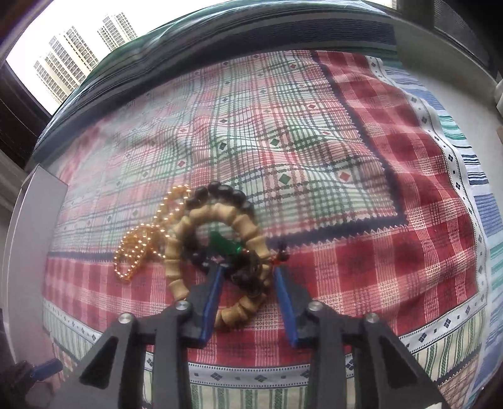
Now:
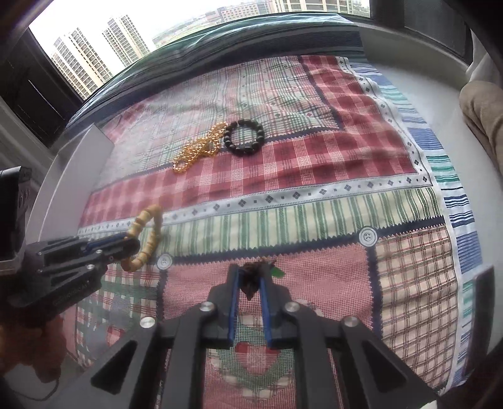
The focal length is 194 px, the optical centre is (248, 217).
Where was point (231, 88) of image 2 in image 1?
[205, 105]
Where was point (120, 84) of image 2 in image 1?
[77, 100]
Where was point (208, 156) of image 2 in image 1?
[158, 261]
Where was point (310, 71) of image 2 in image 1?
[334, 77]
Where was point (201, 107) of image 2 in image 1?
[158, 142]
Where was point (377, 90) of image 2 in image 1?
[436, 121]
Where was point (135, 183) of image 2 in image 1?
[80, 271]
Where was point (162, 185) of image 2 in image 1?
[106, 292]
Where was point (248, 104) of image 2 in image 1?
[229, 145]
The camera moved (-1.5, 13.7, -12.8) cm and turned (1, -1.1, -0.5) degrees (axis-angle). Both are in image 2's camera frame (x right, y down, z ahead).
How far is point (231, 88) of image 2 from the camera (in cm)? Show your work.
Match in image 1: (205, 105)
Lens distortion: too large to triangulate
Depth ≈ 36.5 cm
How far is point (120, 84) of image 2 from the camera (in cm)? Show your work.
Match in image 1: (77, 100)
Lens distortion: too large to triangulate
Depth ≈ 41.5 cm
